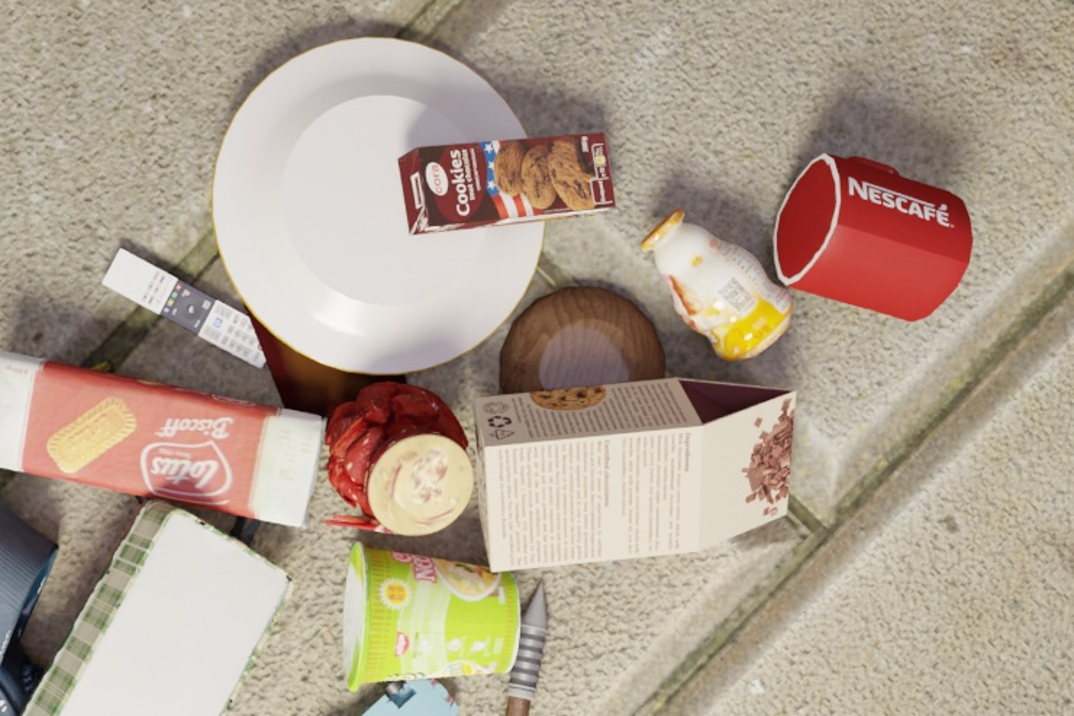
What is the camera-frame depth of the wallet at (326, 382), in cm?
91.0
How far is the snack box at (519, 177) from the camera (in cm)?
88.2
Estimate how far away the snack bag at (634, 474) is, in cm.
88.1
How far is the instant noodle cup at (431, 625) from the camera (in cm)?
89.4
